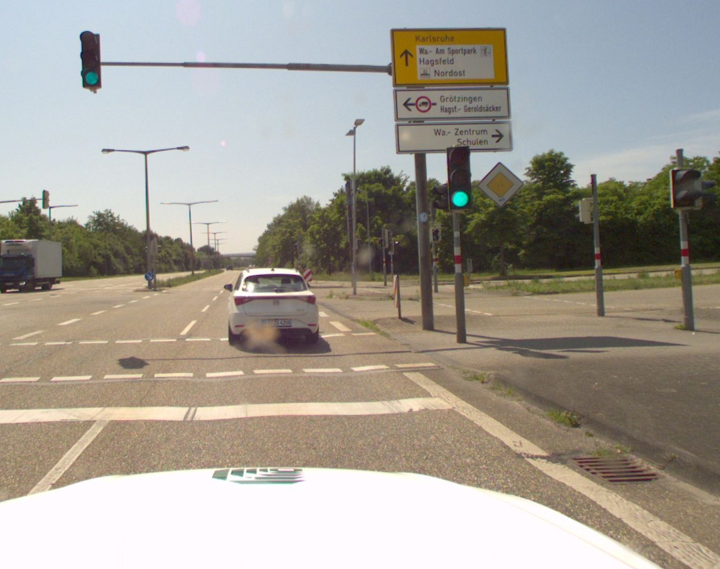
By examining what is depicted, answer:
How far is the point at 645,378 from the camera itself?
6.93 metres

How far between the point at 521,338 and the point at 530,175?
4806cm

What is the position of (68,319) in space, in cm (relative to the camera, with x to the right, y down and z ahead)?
(-848, 105, 1473)

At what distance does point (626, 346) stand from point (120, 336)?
9.36 m

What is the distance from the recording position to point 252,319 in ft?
31.2

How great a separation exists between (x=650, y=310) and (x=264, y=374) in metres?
12.7

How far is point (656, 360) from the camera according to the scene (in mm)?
8218

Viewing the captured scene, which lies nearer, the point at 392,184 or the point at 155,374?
the point at 155,374

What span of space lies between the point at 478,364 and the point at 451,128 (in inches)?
239

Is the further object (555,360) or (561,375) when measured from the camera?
(555,360)

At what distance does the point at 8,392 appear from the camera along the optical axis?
6.06 metres

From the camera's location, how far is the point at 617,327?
12639mm

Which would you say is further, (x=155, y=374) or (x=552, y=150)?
(x=552, y=150)

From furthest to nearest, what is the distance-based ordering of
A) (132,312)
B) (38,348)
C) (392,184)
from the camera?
(392,184) > (132,312) > (38,348)

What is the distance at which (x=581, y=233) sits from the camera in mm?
53447

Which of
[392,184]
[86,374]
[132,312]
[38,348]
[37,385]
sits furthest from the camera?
[392,184]

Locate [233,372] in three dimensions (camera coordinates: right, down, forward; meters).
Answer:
(-1.83, 1.23, 7.67)

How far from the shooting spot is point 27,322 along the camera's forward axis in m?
14.0

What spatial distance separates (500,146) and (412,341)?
4.90m

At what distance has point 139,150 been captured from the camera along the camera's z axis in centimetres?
3308

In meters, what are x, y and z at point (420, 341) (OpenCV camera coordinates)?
(1.01, 1.04, 10.81)

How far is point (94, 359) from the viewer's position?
8528 millimetres

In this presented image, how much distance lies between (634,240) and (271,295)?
54.1 m
